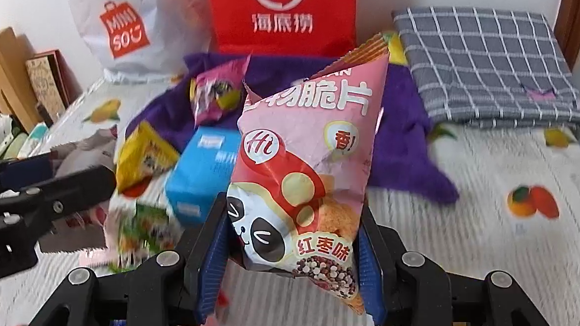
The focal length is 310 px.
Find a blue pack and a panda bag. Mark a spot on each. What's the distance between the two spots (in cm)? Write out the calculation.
Blue pack: pixel (200, 176), depth ≈ 25.6 cm
Panda bag: pixel (305, 156), depth ≈ 9.2 cm
Offset across the image ≈ 9.1 cm
Depth offset = 25.6 - 9.2 = 16.4 cm
Distance = √(offset across the image² + depth offset²) = √(9.1² + 16.4²) = 18.8 cm
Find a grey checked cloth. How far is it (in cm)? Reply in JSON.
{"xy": [487, 69], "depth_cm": 41.1}
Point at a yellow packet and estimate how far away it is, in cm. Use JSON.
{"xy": [145, 156], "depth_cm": 31.3}
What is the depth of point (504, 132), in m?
0.361
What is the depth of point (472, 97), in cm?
36.9
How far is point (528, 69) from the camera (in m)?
0.406
